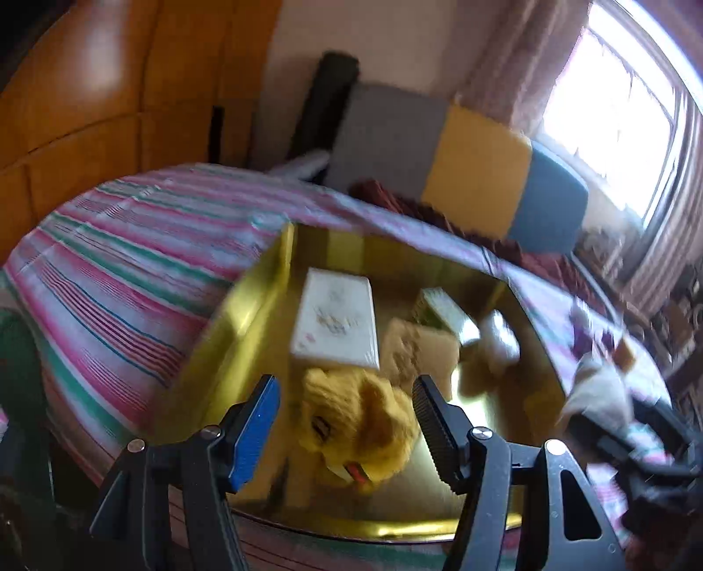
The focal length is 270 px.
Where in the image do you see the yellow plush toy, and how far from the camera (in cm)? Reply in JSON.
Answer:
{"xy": [356, 422], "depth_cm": 11.8}

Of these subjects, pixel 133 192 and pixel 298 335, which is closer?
pixel 298 335

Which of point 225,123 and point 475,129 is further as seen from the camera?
point 225,123

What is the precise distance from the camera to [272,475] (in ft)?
0.462

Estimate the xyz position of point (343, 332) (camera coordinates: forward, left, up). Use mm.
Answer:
(169, 1, -16)

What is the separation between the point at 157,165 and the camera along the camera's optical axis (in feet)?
2.112

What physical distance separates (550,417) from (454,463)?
7.37 inches

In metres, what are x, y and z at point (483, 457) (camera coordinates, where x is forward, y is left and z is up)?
(0.061, -0.039, -0.043)

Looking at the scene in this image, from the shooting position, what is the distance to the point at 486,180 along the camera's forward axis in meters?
0.844

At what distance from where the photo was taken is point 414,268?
0.312m

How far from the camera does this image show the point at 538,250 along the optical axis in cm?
91.4

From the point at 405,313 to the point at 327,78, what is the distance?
3.602ft

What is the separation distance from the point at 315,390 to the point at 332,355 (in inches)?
1.37

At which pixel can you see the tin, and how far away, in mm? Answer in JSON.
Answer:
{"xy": [246, 316], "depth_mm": 224}

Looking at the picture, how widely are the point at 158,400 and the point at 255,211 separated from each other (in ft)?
1.086

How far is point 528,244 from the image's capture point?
91.4 cm

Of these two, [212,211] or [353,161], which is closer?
[212,211]

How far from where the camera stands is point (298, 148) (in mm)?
988

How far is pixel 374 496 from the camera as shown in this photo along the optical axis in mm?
142
